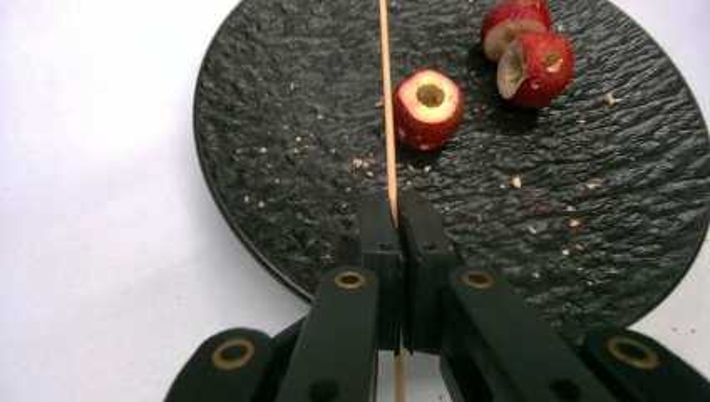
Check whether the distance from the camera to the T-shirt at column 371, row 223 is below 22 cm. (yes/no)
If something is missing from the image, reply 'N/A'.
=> N/A
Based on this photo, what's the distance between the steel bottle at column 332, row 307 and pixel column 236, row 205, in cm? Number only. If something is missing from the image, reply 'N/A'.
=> N/A
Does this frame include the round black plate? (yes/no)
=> Yes
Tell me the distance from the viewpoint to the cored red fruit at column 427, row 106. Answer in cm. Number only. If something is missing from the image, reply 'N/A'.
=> 14.5
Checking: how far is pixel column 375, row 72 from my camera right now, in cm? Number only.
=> 16.7
